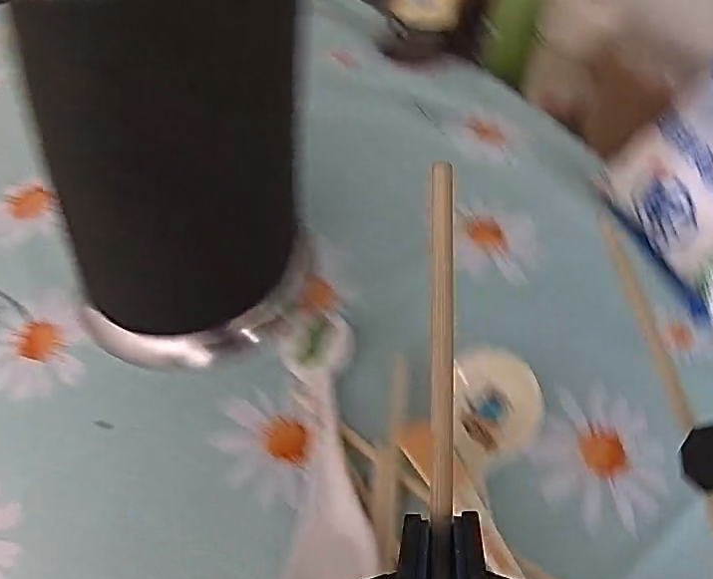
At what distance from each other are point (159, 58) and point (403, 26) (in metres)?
0.30

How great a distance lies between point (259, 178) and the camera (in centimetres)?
22.2

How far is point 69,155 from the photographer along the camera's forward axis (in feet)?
0.62

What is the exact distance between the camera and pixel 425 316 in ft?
0.94

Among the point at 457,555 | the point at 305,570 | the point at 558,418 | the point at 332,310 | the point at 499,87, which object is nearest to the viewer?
the point at 457,555

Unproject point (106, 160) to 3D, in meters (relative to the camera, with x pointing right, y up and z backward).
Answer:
(-0.083, 0.044, -0.188)

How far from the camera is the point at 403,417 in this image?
9.85 inches

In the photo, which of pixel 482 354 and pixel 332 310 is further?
pixel 332 310

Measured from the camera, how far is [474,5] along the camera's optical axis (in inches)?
16.95

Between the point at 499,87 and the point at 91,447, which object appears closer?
the point at 91,447

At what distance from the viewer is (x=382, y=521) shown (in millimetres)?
216

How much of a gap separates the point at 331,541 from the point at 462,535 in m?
0.12

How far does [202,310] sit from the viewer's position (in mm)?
250

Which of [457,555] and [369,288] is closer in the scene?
[457,555]

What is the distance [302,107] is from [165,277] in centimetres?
20.5

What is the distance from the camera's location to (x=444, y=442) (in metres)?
0.13

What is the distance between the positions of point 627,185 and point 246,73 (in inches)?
9.36

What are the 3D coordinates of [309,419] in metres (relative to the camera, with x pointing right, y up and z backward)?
(-0.020, -0.052, -0.248)

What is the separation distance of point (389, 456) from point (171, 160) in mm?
136

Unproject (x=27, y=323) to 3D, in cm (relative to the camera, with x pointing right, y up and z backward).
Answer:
(-16.3, -1.1, -27.3)

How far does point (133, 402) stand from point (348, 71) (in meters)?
0.29

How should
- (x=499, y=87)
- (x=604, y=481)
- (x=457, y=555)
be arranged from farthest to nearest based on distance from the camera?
1. (x=499, y=87)
2. (x=604, y=481)
3. (x=457, y=555)

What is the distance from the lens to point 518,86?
418 mm
